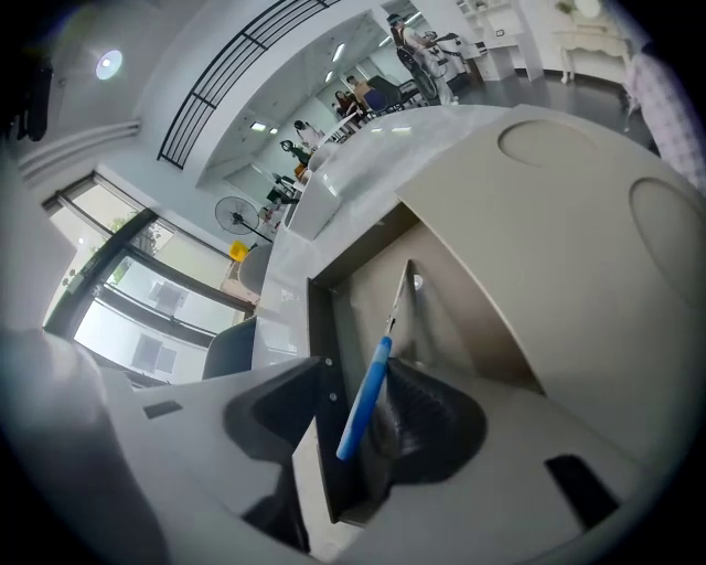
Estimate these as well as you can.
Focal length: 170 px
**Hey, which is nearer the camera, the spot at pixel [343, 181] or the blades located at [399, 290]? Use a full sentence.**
Of the spot at pixel [343, 181] and the blades located at [399, 290], the camera is closer to the blades located at [399, 290].

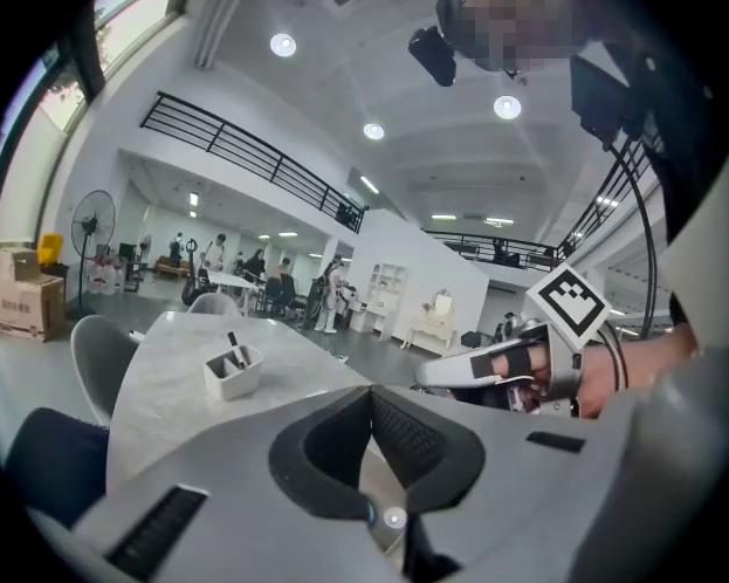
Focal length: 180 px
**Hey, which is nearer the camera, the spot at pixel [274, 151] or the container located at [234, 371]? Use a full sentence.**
Of the spot at pixel [274, 151] and the container located at [234, 371], the camera is closer to the container located at [234, 371].

